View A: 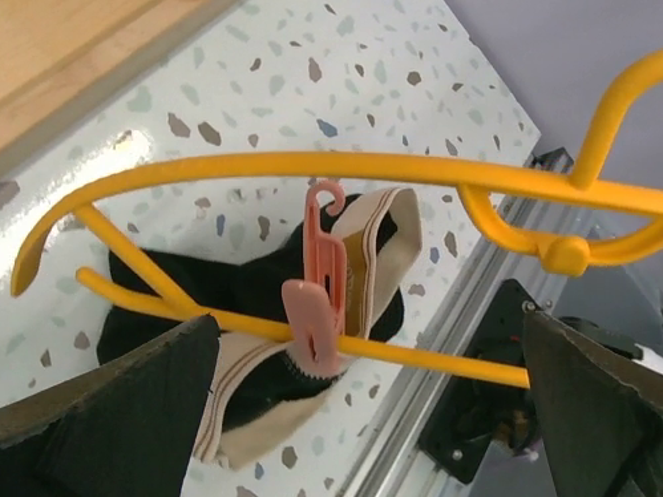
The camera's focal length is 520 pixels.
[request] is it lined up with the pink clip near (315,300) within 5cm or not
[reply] Yes.
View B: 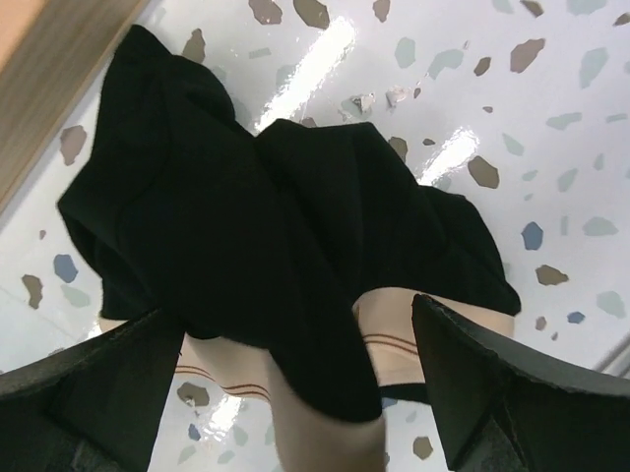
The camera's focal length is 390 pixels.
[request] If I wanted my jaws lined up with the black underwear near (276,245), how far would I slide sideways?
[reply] 0.6cm to the left.
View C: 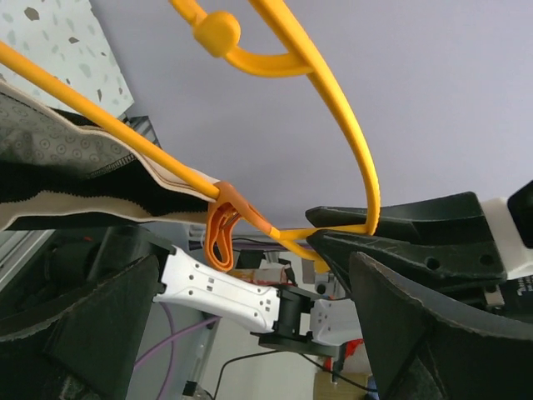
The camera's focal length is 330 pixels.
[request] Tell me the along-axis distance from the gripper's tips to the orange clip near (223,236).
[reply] Roughly 2.0cm.
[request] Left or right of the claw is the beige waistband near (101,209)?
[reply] Left.
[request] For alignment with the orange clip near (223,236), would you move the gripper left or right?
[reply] Left.
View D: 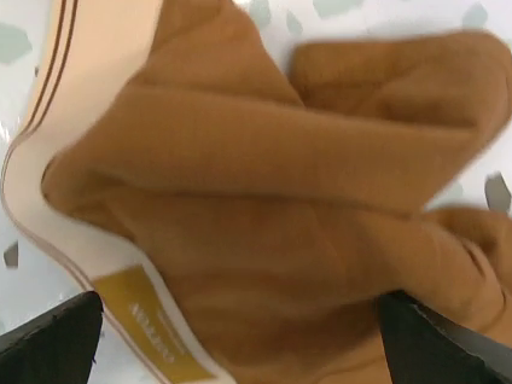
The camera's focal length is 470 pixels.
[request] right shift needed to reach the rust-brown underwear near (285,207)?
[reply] Yes.
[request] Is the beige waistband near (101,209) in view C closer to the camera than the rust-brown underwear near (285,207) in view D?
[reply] No.
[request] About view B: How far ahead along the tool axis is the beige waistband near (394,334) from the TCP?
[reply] Roughly 1.1cm.
